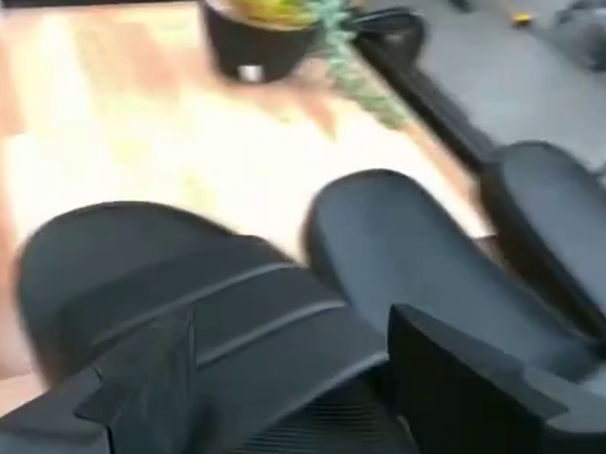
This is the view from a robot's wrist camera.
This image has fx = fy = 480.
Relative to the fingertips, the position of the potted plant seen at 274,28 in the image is higher.
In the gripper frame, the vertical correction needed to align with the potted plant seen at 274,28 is 7.9cm up.
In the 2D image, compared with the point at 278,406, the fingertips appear higher.
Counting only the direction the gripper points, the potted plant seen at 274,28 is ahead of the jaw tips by 28.8cm.
